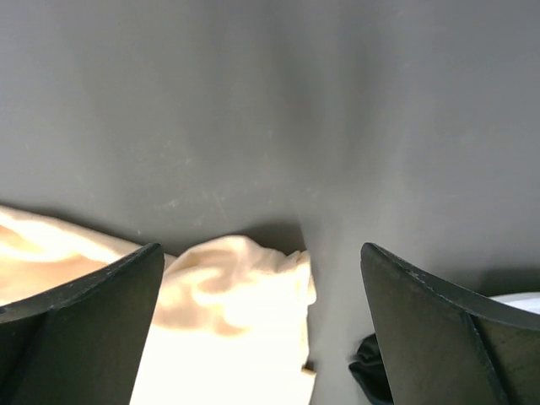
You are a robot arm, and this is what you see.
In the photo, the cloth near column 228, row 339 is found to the left of the gripper.
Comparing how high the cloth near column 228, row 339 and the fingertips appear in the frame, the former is lower.
